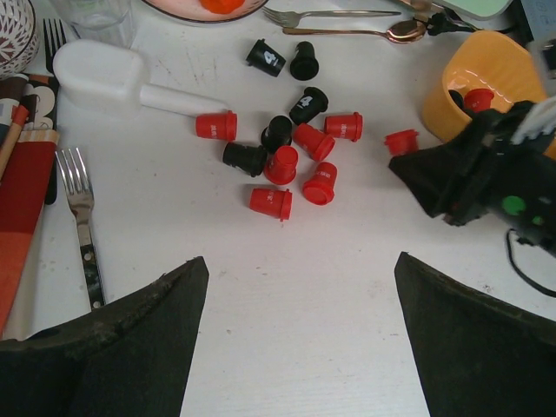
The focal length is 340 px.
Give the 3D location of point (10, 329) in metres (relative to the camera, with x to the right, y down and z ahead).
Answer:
(-0.234, 0.105, 0.294)

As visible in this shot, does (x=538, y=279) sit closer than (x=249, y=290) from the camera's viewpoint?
No

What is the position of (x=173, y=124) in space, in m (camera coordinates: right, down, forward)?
(-0.122, -0.099, 0.394)

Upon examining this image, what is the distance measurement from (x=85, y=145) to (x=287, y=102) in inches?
9.43

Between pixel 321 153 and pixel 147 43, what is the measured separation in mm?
256

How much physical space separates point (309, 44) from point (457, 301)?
1.369ft

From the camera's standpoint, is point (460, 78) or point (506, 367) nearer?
point (506, 367)

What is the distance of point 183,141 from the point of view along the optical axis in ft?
1.281

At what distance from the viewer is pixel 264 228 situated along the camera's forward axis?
0.380 metres

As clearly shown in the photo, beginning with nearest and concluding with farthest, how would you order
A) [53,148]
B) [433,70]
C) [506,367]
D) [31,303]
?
[506,367] → [31,303] → [53,148] → [433,70]

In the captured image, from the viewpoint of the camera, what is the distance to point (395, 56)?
1.609 feet

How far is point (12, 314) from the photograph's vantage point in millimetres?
296

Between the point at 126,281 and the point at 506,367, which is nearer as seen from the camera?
the point at 506,367

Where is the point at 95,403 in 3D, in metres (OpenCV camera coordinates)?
(-0.038, 0.040, 0.070)

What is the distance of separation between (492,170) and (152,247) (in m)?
0.314

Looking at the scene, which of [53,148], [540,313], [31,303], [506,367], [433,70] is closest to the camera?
[506,367]

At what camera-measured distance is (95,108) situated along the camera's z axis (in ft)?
1.219

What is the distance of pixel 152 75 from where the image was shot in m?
0.406

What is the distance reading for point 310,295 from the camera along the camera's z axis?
36.9 centimetres

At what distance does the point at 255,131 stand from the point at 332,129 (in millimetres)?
92

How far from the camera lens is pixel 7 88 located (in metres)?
0.333

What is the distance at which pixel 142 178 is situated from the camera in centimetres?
36.9

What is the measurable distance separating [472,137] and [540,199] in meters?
0.064
